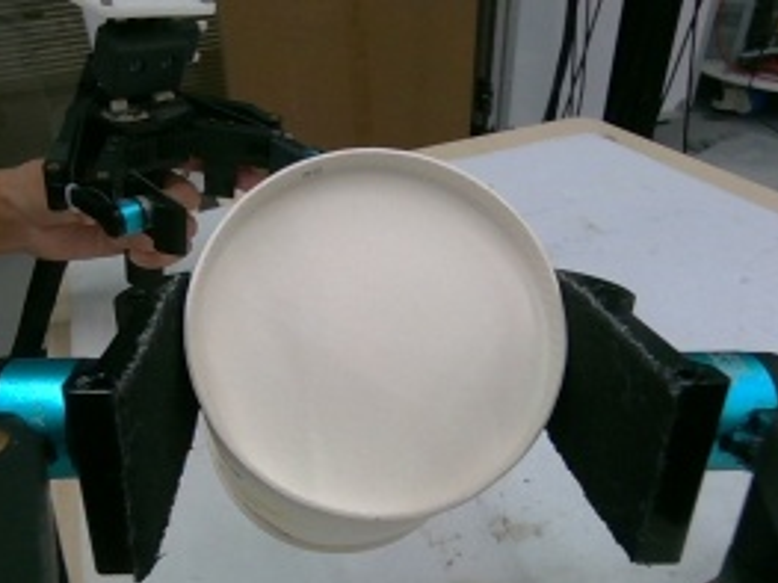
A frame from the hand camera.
Does the paper cup stretch wider than 9 cm?
=> No.
